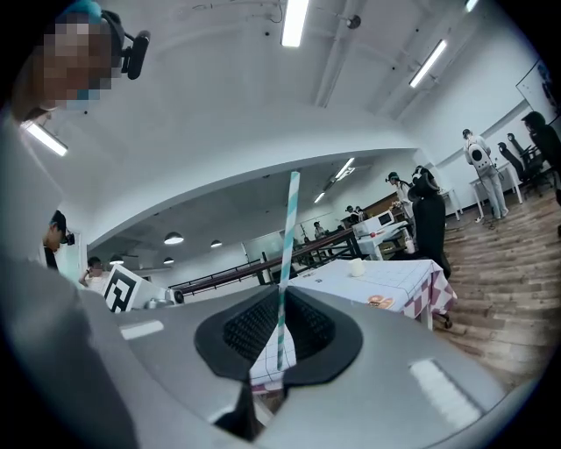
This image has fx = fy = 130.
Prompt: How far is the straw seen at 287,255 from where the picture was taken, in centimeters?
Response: Approx. 10.5 centimeters.

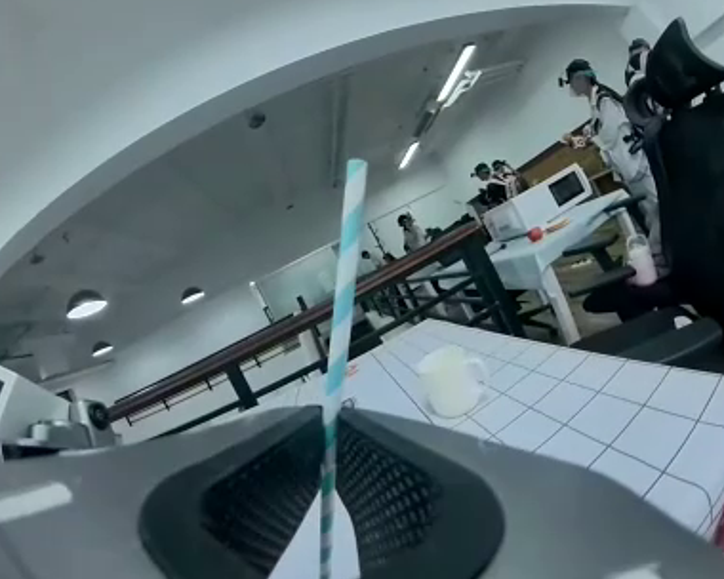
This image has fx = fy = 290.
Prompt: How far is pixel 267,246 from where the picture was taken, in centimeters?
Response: Approx. 541.2 centimeters.

